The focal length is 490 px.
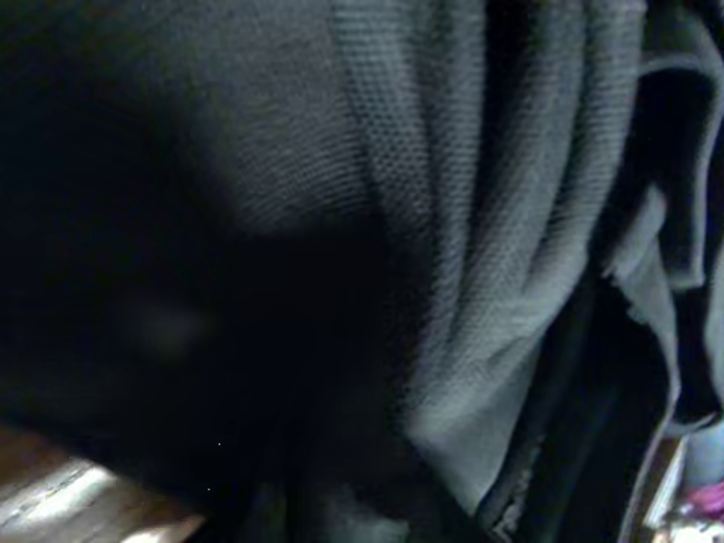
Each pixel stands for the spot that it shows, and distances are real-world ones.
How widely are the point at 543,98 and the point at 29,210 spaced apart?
0.255ft

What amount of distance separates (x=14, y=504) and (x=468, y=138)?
8.7 cm

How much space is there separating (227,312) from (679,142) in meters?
0.118

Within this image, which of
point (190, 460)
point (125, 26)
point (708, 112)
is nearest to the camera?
point (125, 26)

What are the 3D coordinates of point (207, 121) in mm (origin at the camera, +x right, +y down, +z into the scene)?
(-22, -21, 67)

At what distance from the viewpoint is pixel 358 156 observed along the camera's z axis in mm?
77

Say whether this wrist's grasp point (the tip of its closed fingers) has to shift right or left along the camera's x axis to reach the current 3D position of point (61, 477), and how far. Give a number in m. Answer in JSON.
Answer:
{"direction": "left", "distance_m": 0.039}

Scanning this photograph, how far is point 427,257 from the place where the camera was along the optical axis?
0.278 ft

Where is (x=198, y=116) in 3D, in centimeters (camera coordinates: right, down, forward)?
(-2.3, -2.1, 6.7)

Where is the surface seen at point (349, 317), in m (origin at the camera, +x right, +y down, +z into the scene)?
(-0.002, 0.008, 0.090)

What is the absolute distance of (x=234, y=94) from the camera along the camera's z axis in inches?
2.65

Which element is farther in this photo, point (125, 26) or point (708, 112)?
point (708, 112)

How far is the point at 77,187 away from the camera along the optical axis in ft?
0.206

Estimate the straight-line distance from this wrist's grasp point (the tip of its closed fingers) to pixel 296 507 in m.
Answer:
0.013

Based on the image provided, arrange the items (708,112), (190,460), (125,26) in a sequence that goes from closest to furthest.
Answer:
(125,26) → (190,460) → (708,112)

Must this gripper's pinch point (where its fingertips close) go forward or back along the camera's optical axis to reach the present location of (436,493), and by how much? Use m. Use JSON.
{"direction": "back", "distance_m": 0.031}

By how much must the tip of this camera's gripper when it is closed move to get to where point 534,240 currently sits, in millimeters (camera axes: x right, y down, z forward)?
(39, -40, 1)

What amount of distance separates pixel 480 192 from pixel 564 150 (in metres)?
0.021

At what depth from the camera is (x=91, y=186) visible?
6.4 centimetres

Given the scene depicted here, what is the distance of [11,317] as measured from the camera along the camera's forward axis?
6.1 cm

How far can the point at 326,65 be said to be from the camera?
0.230 ft

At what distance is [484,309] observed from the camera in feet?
0.304

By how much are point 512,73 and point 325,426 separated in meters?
0.069

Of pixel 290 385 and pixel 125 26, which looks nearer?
pixel 125 26

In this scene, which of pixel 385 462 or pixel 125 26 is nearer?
pixel 125 26

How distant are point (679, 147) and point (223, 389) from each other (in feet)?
0.405

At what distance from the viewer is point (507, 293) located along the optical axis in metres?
0.095
